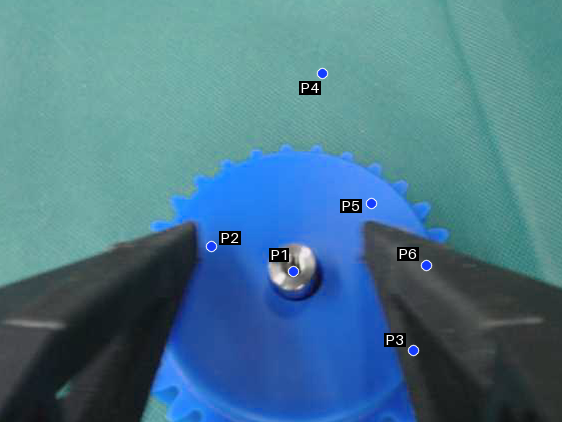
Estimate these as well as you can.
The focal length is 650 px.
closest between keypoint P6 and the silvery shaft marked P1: Keypoint P6.
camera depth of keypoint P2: 0.16m.
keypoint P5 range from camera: 0.16m.
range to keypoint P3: 0.13m.
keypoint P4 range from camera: 0.22m.
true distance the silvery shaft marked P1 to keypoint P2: 0.02m.
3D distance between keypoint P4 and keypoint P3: 0.12m.
